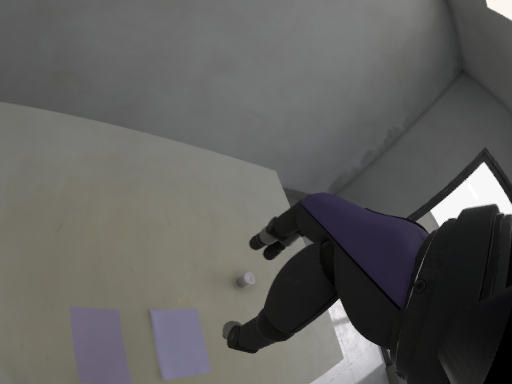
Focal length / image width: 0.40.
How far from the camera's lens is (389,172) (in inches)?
77.90

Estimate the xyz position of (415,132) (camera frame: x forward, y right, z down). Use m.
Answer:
(1.735, 1.814, -0.677)

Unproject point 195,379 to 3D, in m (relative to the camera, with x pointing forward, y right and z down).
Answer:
(0.255, -0.115, 0.356)

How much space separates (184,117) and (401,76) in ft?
5.888

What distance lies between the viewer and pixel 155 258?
38.0 cm

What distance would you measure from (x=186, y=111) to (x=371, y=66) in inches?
53.90

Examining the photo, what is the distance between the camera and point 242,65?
39.61 inches

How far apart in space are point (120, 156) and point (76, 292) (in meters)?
0.373

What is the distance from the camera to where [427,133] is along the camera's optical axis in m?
1.610

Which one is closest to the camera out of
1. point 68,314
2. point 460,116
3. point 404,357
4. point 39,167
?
point 404,357

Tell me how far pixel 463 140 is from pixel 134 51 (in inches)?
111.12

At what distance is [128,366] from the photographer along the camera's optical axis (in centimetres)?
20.7

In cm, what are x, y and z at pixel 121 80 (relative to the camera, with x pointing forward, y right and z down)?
(84.0, -75.4, -62.5)

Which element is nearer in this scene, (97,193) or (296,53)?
(97,193)

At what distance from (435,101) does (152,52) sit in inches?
106.95

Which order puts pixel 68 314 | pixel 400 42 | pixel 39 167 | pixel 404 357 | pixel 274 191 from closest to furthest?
pixel 404 357 < pixel 68 314 < pixel 39 167 < pixel 274 191 < pixel 400 42

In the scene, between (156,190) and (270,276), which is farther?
(270,276)

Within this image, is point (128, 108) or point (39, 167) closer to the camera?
point (39, 167)

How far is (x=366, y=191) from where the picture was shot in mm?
2196

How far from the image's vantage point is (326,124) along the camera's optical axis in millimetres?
1543

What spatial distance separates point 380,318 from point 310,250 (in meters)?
0.042

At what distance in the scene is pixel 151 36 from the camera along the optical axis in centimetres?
71.5

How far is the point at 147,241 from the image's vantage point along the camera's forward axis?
39.2 cm
